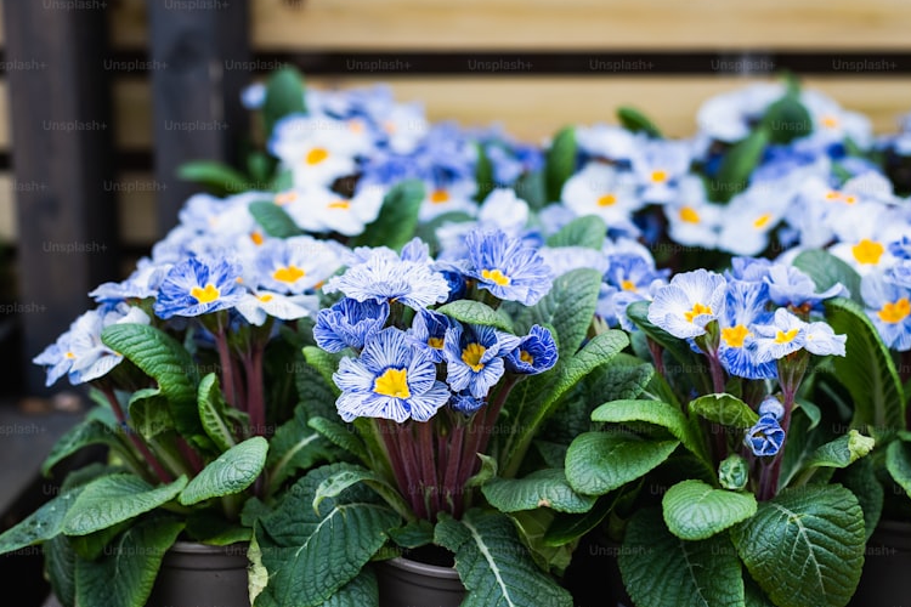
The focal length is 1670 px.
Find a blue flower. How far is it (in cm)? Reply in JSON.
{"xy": [391, 282], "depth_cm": 90.1}
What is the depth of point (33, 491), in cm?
130.0
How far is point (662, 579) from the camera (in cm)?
93.1
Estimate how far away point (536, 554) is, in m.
0.944
